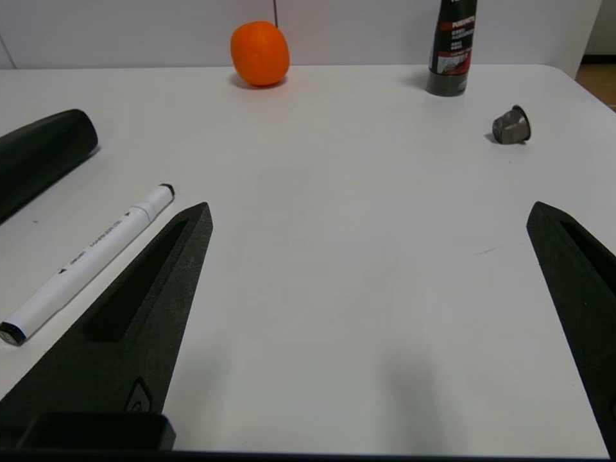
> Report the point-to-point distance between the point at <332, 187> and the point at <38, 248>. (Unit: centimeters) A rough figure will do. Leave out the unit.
23
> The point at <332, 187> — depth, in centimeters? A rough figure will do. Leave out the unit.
36
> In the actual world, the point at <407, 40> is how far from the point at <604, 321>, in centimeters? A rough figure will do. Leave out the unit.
57
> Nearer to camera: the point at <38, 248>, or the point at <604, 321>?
point at <604, 321>
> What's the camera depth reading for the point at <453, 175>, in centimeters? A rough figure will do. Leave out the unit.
36
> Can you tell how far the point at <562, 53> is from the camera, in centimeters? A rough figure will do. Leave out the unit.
55
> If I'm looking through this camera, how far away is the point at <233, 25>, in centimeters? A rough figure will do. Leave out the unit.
59
